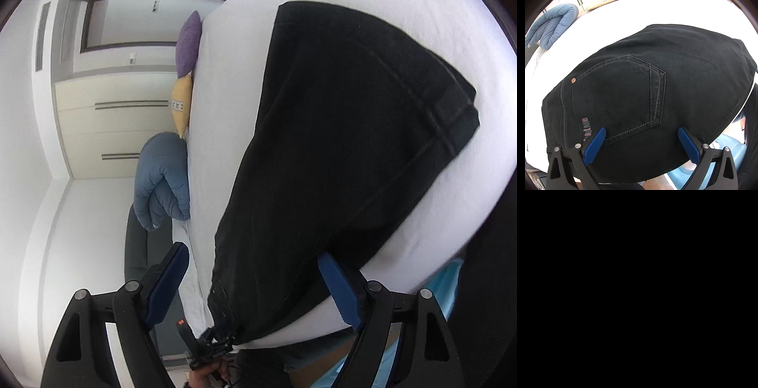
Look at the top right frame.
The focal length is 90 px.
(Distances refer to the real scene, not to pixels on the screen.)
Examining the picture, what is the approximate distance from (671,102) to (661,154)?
0.071m

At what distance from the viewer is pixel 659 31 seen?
15.0 centimetres

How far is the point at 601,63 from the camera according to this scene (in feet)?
0.448

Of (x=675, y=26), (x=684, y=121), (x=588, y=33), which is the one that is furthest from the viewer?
(x=588, y=33)

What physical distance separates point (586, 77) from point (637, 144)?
0.139 m

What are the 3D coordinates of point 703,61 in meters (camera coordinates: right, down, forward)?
(0.114, -0.072, 0.128)

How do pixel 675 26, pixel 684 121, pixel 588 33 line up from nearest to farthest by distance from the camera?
pixel 684 121 < pixel 675 26 < pixel 588 33

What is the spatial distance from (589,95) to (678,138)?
0.148m

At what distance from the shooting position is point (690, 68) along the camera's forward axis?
12.4 cm

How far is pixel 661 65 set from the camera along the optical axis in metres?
0.128

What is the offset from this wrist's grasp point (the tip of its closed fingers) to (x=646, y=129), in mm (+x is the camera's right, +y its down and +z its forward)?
(7, 2, -20)

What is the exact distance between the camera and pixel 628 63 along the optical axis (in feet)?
0.433

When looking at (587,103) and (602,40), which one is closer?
(587,103)

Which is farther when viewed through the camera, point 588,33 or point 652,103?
point 588,33

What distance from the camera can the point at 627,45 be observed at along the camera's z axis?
0.147m

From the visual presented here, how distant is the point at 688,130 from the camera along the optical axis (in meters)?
0.104

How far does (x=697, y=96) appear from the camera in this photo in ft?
0.367

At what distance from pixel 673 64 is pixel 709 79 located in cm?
6.8

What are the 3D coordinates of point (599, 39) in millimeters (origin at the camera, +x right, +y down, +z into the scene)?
(-128, -181, 204)

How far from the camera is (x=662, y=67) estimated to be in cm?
12.7

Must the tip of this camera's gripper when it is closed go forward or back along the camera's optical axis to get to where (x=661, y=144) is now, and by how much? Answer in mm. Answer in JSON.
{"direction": "back", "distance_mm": 26}

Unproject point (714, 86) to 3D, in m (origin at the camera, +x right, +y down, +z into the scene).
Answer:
(0.121, -0.023, 0.113)

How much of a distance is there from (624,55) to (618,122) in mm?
112

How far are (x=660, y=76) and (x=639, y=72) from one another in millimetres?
31

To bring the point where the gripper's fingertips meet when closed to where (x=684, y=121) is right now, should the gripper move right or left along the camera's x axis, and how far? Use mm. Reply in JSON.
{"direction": "right", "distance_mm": 56}

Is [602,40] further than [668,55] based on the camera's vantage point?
Yes

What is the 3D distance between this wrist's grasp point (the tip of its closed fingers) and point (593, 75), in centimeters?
11.4
